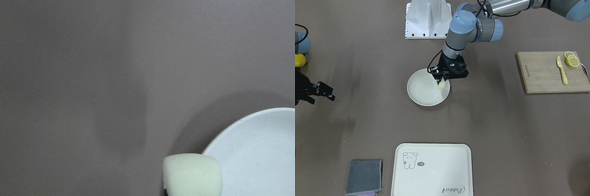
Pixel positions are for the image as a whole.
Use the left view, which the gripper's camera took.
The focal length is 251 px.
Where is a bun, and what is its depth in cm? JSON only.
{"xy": [192, 173], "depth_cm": 13.5}
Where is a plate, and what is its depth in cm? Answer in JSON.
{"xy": [280, 154], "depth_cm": 25.5}
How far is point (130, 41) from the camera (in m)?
0.227
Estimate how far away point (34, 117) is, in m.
0.204
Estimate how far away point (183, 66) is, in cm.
23.8
